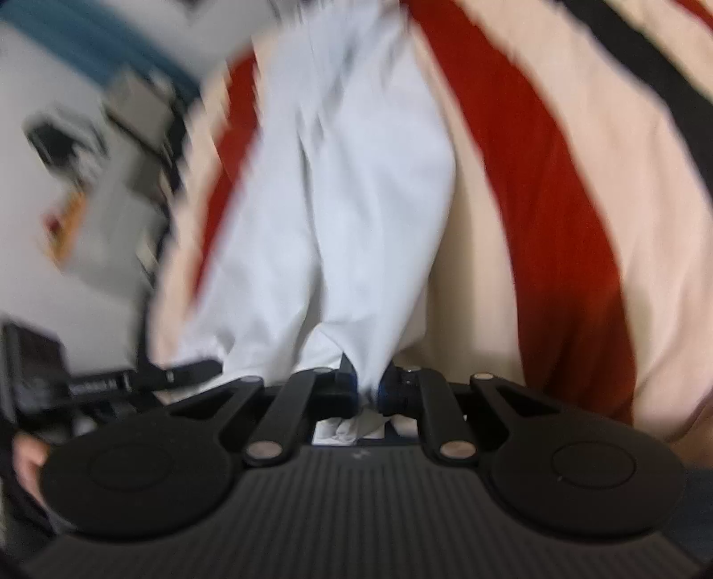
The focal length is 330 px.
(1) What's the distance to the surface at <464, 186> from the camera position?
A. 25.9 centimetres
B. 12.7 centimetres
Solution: A. 25.9 centimetres
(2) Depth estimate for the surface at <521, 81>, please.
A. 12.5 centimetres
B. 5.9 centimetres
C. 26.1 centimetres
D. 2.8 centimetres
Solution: C. 26.1 centimetres
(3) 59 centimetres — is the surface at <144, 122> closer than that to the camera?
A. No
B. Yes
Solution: A. No
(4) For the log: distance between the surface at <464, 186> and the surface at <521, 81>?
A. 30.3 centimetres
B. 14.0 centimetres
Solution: B. 14.0 centimetres
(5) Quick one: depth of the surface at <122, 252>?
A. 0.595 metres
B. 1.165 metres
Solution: B. 1.165 metres
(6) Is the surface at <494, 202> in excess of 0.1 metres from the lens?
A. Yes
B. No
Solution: A. Yes
